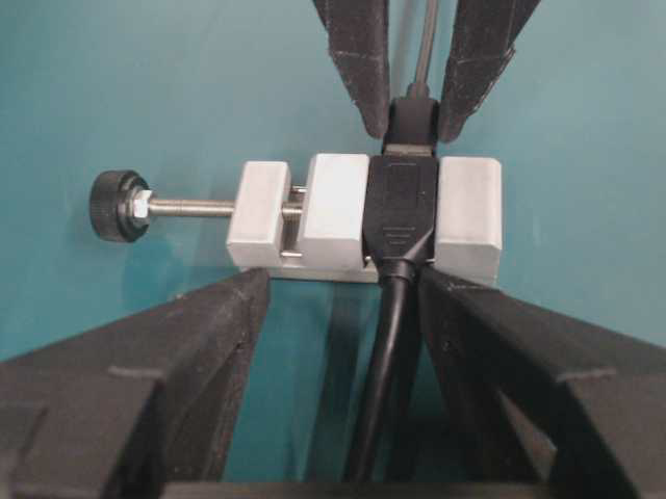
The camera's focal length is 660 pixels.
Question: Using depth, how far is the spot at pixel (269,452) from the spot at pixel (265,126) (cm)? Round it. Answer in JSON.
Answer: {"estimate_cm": 9}

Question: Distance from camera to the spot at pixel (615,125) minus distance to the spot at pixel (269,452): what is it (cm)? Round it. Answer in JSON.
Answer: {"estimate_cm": 4}

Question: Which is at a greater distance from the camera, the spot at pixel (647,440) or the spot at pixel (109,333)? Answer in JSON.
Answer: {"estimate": "spot at pixel (109,333)"}

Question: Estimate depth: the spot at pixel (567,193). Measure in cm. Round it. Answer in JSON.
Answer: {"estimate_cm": 17}

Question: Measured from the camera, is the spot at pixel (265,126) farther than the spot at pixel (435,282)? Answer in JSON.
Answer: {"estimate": true}

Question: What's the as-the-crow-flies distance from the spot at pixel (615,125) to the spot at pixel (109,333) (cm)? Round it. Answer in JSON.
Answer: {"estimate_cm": 14}

